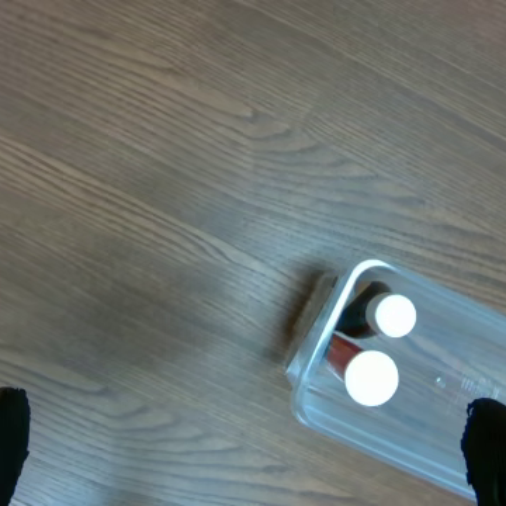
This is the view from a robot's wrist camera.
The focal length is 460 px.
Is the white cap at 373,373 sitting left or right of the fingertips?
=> Right.
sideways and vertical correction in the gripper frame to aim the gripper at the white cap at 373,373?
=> Right by 8.0 centimeters and down by 11.9 centimeters.
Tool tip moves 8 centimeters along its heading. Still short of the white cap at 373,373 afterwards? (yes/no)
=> Yes.
